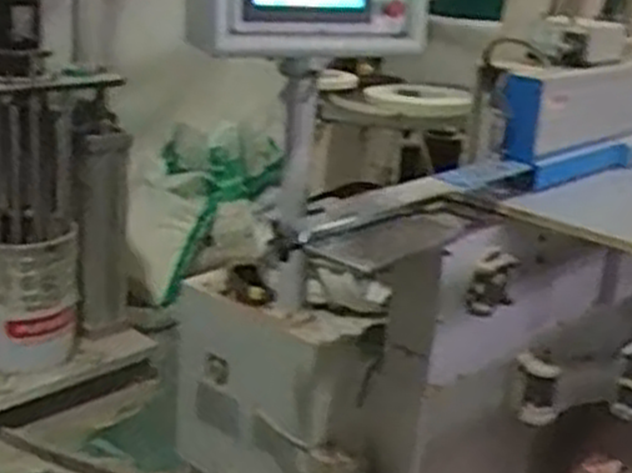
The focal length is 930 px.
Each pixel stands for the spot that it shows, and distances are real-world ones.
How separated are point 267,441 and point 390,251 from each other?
78.1cm

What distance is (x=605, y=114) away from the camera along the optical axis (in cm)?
204.2

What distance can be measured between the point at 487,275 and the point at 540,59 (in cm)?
58.0

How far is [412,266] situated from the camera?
1.776 metres

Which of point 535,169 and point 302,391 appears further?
point 302,391

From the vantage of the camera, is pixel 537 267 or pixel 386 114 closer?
pixel 537 267

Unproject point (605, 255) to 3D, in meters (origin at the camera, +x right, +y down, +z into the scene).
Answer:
(0.675, 0.044, 2.144)

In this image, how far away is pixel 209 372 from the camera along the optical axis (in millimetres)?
2416

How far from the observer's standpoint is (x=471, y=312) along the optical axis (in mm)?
1814

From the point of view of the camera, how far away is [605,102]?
6.615ft

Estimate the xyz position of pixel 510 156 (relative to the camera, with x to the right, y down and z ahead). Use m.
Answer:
(0.411, -0.169, 1.944)

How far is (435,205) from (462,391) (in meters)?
0.394

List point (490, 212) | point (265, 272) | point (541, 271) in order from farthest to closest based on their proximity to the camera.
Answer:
1. point (265, 272)
2. point (541, 271)
3. point (490, 212)

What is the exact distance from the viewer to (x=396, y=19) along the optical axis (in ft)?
6.198

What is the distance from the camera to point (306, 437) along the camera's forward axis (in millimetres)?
2128

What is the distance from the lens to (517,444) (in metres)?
2.151

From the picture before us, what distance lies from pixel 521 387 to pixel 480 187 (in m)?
0.489

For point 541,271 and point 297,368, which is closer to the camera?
point 541,271

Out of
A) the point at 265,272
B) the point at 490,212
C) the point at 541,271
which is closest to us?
the point at 490,212

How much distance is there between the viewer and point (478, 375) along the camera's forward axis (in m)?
1.966

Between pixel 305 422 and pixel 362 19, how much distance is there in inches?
35.11

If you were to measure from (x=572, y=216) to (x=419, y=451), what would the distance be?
0.683m

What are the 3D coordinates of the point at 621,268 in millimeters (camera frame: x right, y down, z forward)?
(754, 81, 2265)
